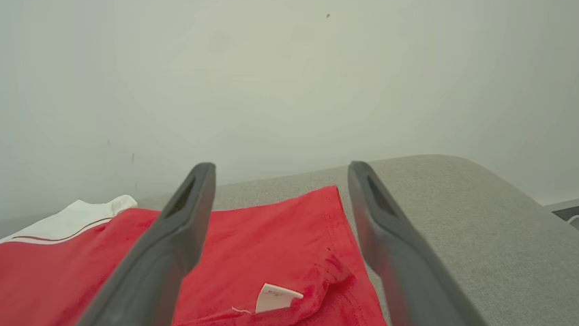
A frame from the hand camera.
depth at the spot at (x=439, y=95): 61.9 centimetres.
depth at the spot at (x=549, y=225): 34.1 centimetres.
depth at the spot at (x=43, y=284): 29.9 centimetres.
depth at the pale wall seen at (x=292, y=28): 53.5 centimetres.
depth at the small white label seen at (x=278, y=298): 22.9 centimetres.
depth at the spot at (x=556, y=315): 24.5 centimetres.
